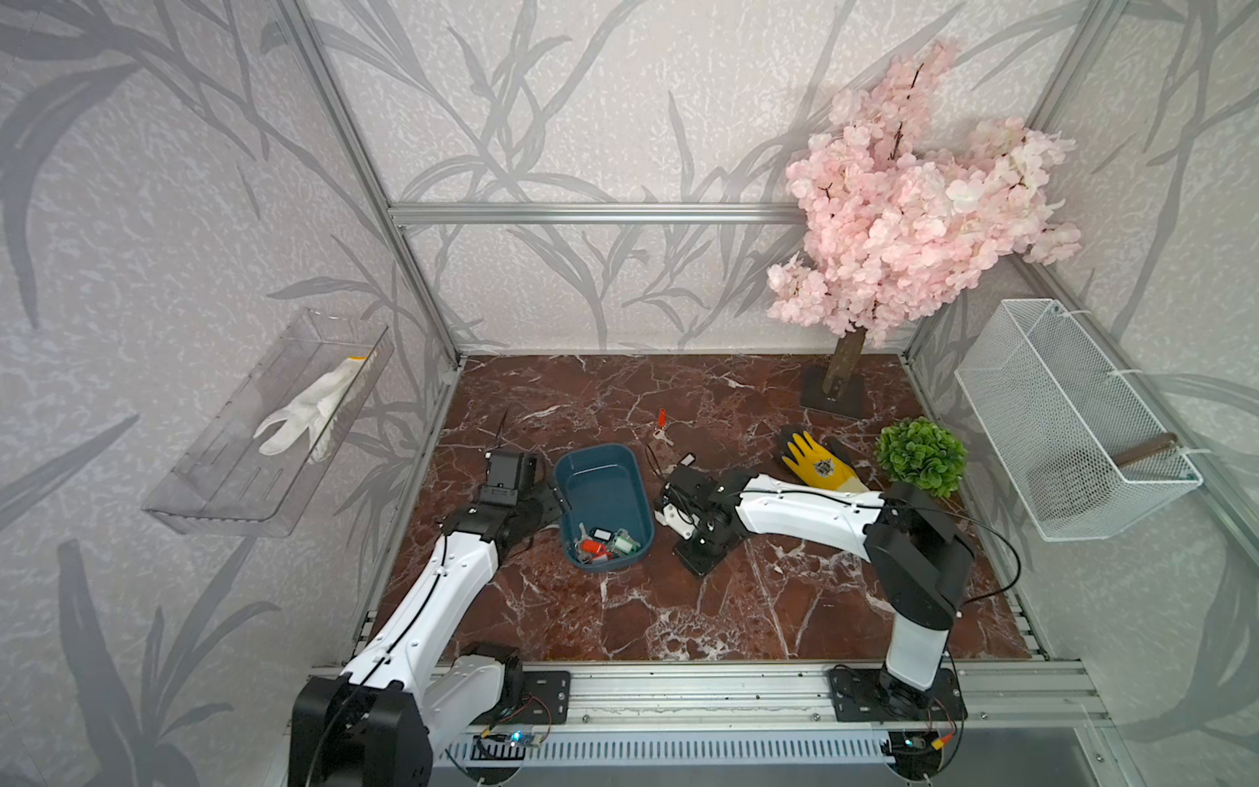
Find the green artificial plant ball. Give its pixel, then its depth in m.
(922, 450), 0.877 m
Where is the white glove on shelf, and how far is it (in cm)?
(316, 412), 64.4 cm
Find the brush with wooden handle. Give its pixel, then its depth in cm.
(1172, 441), 60.6 cm
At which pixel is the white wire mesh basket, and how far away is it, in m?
(1092, 465), 0.617 m
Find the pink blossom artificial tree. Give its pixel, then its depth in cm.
(901, 207), 62.9 cm
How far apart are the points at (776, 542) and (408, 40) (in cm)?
105.0
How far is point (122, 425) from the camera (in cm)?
51.1
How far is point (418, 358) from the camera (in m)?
1.125
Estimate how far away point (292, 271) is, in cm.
74.6
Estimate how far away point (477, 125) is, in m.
0.856
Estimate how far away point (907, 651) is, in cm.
59.7
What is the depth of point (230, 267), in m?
0.637
